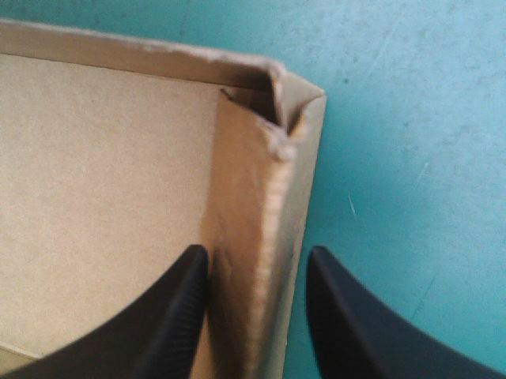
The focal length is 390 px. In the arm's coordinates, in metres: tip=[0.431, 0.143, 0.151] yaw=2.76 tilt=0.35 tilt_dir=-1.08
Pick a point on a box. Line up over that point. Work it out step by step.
Box: at (146, 148)
Where the gripper would land: (255, 273)
Offset right in the picture ≈ -0.072 m
Offset up in the picture ≈ 0.031 m
Picture right, in the arm's axes = (cos(yaw), sin(yaw)) = (cos(2.76), sin(2.76)) = (-0.928, 0.372)
Picture up, in the arm's axes = (-sin(yaw), cos(yaw)) = (-0.372, -0.928)
Move = offset right × picture right + offset up × picture up = -0.072 × (-0.928, 0.372) + 0.031 × (-0.372, -0.928) = (0.055, -0.056) m
Target = tip + move = (0.431, 0.143) + (0.055, -0.056) = (0.486, 0.087) m
Length of the move = √(0.055² + (-0.056)²) = 0.078 m
Already lined up (within 0.02 m)? 0.078 ≥ 0.02, so no
